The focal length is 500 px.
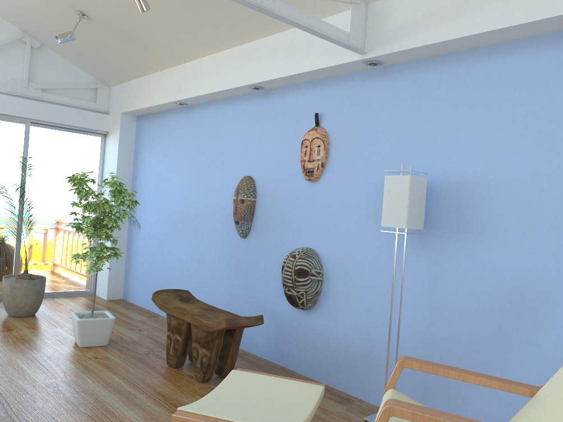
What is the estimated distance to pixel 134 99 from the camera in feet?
18.3

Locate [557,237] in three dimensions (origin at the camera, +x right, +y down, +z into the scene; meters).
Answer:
(1.36, 0.13, 2.44)

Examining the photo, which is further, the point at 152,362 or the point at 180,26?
the point at 180,26

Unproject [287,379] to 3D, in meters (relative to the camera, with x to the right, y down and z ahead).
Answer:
(0.03, 0.78, 2.31)

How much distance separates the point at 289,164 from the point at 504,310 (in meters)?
1.93

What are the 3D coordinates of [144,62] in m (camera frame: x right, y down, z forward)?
(-1.41, -1.53, 5.11)

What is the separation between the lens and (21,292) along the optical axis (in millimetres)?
4659

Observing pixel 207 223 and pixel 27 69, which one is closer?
pixel 207 223

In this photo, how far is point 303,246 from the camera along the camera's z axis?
3.74 metres

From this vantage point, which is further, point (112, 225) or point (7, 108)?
point (7, 108)

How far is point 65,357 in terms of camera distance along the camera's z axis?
3669 mm

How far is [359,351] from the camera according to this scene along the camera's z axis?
3.30 meters

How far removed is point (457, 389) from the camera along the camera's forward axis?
2781 mm

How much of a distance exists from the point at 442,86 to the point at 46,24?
13.6ft

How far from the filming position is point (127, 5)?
4.19 meters

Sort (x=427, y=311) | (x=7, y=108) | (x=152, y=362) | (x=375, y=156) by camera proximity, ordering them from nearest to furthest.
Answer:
(x=427, y=311), (x=375, y=156), (x=152, y=362), (x=7, y=108)

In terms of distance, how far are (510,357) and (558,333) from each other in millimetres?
283

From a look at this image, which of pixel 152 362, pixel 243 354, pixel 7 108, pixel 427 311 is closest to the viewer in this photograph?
pixel 427 311

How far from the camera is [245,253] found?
4259 millimetres

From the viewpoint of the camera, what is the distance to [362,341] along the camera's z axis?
3.29 metres

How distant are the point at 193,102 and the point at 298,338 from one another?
2.54 m

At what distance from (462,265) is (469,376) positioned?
2.91 ft

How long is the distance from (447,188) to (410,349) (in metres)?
1.00
